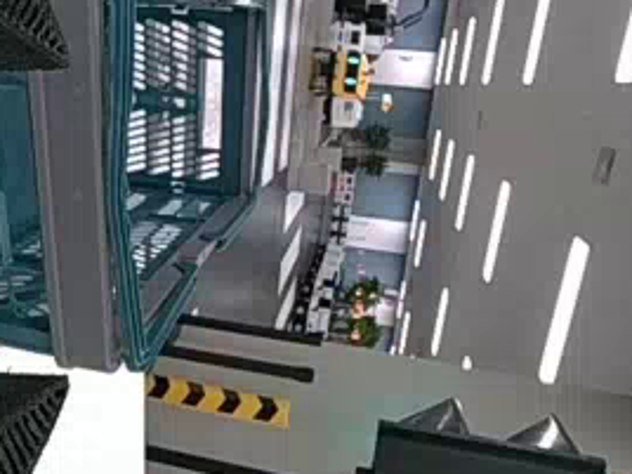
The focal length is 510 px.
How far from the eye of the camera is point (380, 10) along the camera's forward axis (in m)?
8.677

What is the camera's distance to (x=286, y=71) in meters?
5.375

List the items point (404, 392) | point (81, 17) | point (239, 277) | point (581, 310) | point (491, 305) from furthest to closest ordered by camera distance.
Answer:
point (491, 305), point (239, 277), point (581, 310), point (404, 392), point (81, 17)

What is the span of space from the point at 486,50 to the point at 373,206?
4.502 m

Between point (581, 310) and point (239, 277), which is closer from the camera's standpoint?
point (581, 310)

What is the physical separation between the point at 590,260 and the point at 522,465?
2604 mm

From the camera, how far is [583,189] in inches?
164.45

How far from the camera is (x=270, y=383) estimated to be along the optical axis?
2.733 metres

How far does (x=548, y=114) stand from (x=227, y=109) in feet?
17.637

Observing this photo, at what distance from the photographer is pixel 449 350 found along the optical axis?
7.969 m

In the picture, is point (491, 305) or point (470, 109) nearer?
point (491, 305)

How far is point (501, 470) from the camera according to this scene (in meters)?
1.724

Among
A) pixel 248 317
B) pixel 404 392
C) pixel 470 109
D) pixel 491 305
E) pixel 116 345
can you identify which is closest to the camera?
pixel 116 345

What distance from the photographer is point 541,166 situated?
5202mm

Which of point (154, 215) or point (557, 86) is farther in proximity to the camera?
point (557, 86)

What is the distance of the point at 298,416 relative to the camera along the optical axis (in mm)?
2532

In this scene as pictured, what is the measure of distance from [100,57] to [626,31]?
4538mm

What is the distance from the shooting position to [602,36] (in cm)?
421.4

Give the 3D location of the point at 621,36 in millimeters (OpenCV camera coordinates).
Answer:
(2196, -1460, 3892)

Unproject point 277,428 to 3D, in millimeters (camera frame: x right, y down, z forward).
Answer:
(-201, 947, 2553)

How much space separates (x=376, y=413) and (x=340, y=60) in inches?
201.45

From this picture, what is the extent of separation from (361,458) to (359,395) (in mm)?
345

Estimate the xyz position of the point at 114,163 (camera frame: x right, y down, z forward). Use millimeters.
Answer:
(-88, -32, 214)
